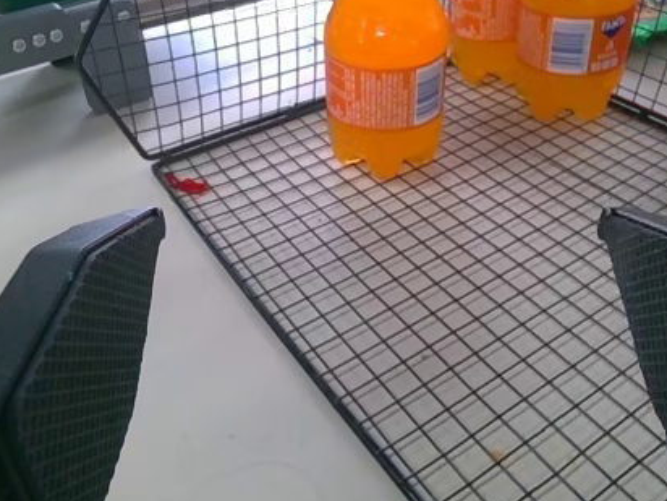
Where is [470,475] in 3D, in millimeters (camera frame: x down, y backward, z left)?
(73, -215, -44)

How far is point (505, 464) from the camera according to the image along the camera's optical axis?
0.714 ft

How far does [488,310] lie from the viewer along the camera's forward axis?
0.877 ft

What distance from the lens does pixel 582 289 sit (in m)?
0.274

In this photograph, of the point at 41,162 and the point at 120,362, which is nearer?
the point at 120,362

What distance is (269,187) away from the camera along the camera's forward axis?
0.341 m

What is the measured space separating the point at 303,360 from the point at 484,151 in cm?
17.4

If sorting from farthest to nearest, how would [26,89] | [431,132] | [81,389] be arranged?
[26,89], [431,132], [81,389]

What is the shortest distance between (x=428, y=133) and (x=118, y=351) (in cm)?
26.9

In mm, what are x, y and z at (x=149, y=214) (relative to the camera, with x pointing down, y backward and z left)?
(-5, -93, 27)

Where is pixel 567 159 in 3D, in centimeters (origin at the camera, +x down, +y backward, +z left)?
(-5.0, -34.7, -12.7)

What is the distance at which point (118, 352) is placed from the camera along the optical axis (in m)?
0.081

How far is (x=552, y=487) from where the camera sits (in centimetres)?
21.1

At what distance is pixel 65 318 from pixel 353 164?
0.296 metres

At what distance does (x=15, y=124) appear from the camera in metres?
0.414

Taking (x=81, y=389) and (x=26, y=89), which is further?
(x=26, y=89)

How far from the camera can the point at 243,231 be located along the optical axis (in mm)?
316

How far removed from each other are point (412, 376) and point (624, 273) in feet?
0.514

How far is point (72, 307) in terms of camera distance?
0.221 ft

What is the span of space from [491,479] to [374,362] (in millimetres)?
60

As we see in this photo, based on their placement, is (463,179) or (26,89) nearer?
(463,179)

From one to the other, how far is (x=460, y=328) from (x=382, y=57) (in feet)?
0.415

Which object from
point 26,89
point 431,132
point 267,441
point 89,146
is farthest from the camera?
point 26,89
